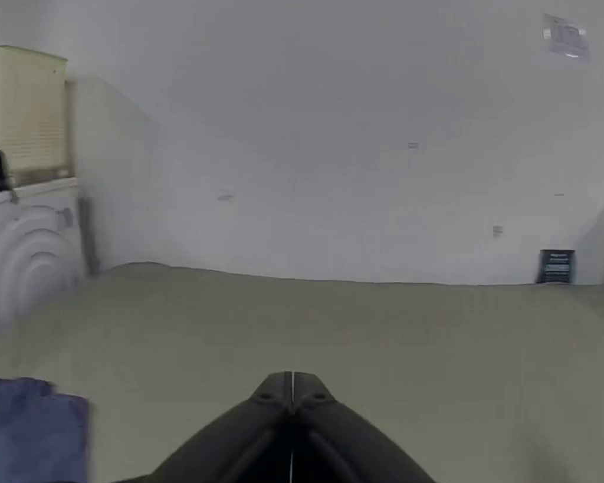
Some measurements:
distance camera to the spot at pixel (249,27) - 39 inches.
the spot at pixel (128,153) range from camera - 45 inches.
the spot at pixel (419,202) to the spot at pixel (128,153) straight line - 42 inches.
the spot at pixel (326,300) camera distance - 38 inches.
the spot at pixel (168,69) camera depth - 41 inches.
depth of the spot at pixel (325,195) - 44 inches.
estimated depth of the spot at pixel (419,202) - 43 inches.
